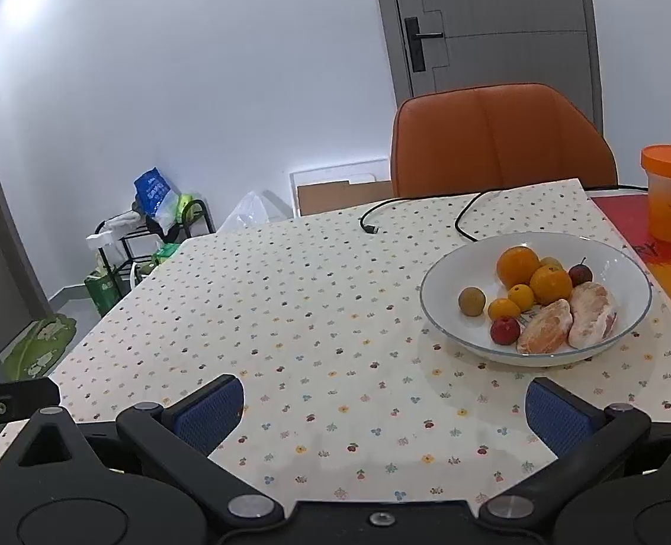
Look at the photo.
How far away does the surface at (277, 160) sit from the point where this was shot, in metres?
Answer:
1.978 m
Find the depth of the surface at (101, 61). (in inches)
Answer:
73.7 in
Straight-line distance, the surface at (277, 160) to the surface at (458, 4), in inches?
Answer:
41.5 in
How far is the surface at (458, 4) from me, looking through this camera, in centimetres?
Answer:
150.2 cm
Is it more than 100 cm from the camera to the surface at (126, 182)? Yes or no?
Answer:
Yes
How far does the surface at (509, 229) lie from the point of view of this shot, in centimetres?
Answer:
54.1 cm
